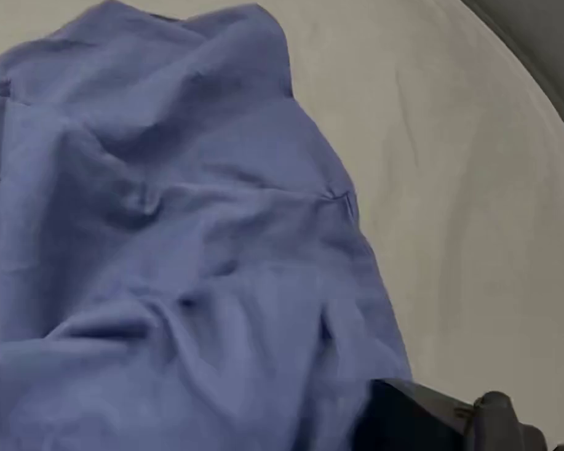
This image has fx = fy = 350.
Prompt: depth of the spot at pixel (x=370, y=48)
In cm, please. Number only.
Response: 31.3

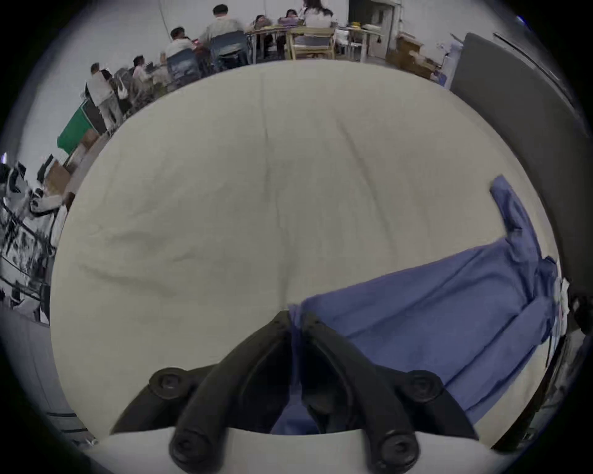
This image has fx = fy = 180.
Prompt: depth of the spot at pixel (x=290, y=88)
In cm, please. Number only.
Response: 35.4

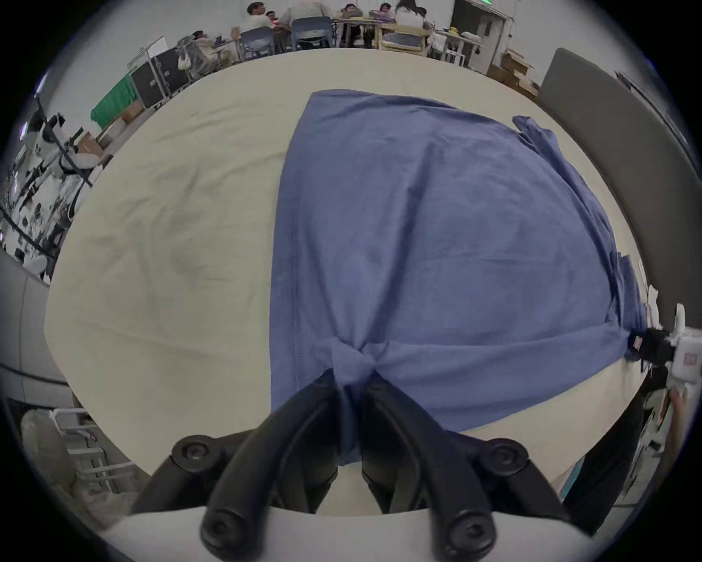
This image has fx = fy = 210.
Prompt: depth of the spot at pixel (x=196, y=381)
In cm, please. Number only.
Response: 15.6

